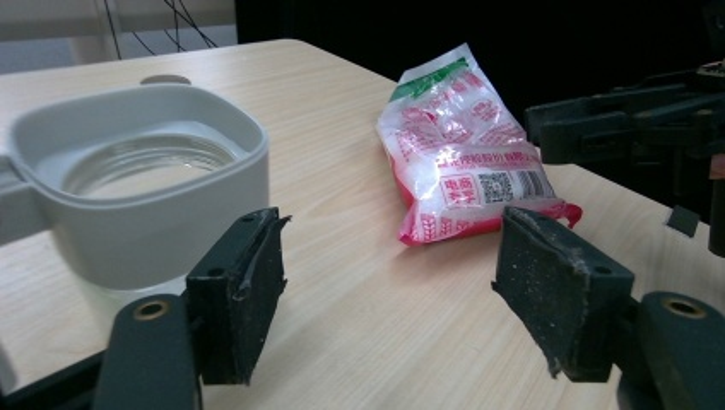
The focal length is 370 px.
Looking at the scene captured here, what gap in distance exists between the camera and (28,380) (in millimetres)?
157

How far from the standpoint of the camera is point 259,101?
39.7 cm

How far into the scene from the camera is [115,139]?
152 millimetres

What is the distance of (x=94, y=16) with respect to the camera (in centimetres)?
127.4

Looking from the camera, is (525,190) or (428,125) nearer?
(525,190)

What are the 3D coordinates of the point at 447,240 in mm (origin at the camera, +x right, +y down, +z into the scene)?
(62, 25, 271)

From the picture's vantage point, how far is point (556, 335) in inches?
3.04

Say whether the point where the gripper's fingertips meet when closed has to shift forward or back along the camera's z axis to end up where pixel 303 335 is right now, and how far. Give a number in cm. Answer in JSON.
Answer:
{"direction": "forward", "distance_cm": 8.0}

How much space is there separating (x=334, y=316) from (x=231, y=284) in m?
0.15

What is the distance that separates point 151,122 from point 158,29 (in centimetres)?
158.9

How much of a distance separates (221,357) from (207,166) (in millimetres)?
114

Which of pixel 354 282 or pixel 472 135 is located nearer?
pixel 354 282

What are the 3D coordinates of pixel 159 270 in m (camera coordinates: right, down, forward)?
(-0.066, 0.022, 0.121)

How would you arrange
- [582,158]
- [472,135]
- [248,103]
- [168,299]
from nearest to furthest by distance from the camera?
1. [168,299]
2. [582,158]
3. [472,135]
4. [248,103]

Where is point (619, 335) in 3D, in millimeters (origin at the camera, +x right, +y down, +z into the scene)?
(48, 24, 68)

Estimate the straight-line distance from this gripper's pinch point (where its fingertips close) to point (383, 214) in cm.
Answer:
16.9

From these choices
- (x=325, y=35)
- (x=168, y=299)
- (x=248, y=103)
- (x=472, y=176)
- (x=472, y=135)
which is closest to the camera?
(x=168, y=299)

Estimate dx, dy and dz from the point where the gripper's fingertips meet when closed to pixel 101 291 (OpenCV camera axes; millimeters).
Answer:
(-96, 21, 9)

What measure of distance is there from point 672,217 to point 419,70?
0.27 m

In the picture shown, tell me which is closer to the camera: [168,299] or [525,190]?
[168,299]

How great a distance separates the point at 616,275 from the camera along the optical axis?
0.220 feet

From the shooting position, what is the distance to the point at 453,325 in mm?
214

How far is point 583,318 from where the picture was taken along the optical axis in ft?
0.23

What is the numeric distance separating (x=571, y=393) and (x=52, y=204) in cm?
23.7

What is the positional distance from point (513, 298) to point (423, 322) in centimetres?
12.6

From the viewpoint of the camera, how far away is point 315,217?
10.52 inches

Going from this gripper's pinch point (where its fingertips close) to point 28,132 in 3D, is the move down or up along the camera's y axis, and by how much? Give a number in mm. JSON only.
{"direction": "up", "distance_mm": 32}
